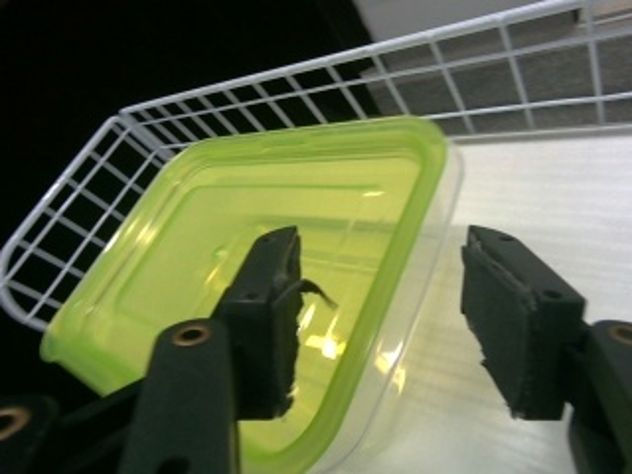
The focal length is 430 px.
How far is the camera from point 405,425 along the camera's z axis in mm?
130

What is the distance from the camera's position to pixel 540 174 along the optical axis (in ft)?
0.50

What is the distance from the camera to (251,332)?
2.92 inches

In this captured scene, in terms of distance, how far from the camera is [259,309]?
0.07 metres

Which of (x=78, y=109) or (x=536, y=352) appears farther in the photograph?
(x=78, y=109)

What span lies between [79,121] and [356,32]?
111.2cm

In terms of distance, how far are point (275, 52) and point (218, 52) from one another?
0.20m

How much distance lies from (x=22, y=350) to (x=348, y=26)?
1491 millimetres

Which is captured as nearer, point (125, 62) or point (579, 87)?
point (125, 62)

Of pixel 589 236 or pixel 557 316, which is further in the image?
pixel 589 236

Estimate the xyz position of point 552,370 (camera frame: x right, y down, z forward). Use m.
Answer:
(0.039, 0.022, 0.068)

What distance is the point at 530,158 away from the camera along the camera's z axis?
0.519 feet

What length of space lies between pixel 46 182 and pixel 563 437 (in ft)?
3.83

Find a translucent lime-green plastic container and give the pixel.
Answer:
(255, 216)

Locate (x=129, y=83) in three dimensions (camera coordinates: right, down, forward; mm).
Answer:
(-476, -393, 1133)

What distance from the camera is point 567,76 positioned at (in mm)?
1322

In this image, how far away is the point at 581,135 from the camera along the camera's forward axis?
5.94 inches

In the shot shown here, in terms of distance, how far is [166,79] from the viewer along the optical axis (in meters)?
1.20
